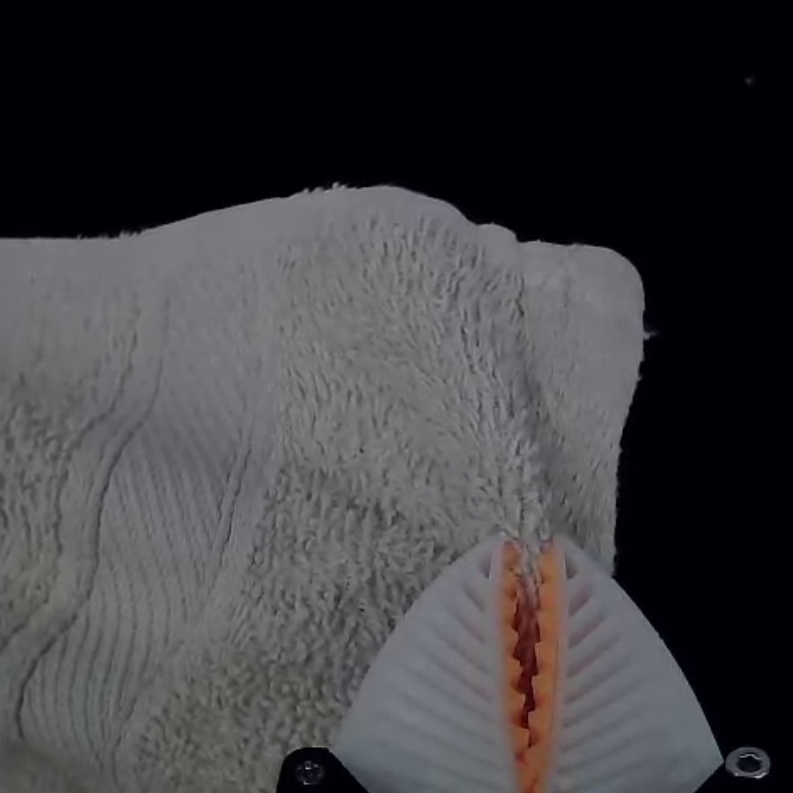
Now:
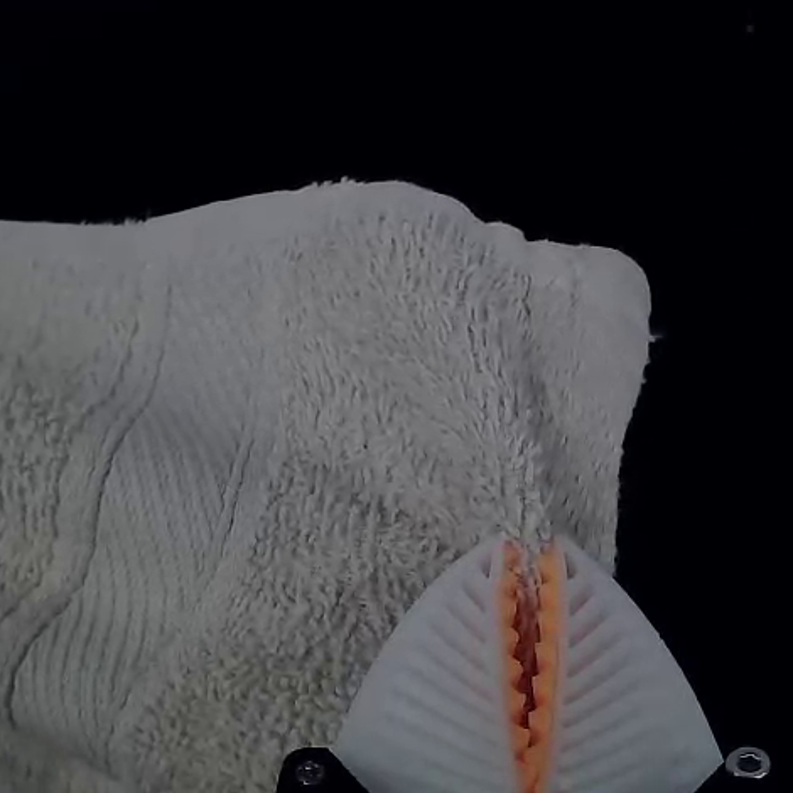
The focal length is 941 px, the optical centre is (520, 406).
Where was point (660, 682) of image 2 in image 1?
on the gripper
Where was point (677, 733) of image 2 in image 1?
on the gripper
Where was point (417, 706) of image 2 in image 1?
moved
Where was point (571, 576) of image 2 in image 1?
moved
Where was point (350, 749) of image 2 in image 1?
on the gripper
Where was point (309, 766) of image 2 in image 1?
on the gripper
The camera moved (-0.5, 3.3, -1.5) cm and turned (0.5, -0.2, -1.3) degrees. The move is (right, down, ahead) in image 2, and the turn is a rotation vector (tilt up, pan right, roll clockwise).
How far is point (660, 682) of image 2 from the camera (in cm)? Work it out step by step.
Match in image 1: it moves with the camera, so can't triangulate
Depth ≈ 10.5 cm
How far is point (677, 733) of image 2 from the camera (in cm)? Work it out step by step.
Match in image 1: it moves with the camera, so can't triangulate
Depth ≈ 9.8 cm
